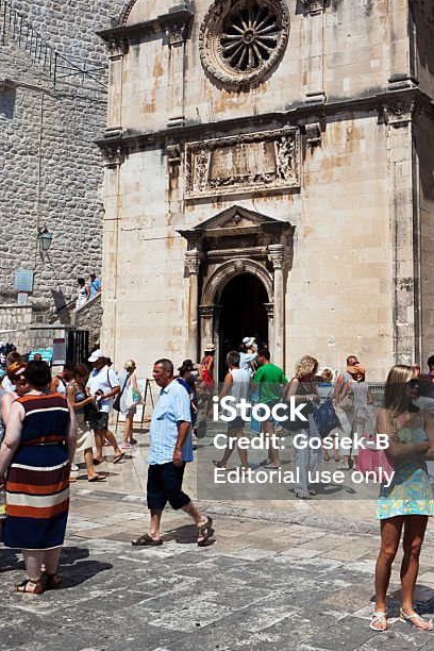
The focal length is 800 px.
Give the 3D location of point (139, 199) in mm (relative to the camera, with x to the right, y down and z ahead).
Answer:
(-1943, -3193, 20191)

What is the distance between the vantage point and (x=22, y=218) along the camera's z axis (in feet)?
92.4

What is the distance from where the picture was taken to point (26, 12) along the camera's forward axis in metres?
28.0

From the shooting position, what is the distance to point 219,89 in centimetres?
1889

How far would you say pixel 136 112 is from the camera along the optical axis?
2040 cm

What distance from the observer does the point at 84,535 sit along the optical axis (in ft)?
26.7

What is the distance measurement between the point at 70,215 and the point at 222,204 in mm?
11924

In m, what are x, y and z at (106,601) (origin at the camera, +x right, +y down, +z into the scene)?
(-0.77, 1.96, 5.95)

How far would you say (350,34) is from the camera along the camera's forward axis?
1671cm

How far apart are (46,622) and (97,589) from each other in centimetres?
75

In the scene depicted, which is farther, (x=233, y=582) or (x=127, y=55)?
(x=127, y=55)

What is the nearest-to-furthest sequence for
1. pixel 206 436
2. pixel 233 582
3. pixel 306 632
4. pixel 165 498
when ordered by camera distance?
pixel 306 632, pixel 233 582, pixel 165 498, pixel 206 436

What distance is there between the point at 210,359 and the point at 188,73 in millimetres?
7203

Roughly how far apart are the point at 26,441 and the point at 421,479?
295cm

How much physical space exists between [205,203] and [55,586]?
13511 mm

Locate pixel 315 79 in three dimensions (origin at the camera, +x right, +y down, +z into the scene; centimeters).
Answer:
(215, -541, 1711)

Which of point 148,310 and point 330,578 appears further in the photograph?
point 148,310

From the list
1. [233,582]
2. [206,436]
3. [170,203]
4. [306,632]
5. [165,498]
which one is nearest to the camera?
[306,632]

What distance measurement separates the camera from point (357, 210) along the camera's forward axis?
16.5 meters

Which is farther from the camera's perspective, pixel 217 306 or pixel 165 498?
pixel 217 306

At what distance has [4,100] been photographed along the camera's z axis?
2771 centimetres

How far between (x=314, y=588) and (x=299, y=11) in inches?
575

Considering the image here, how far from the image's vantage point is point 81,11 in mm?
29182
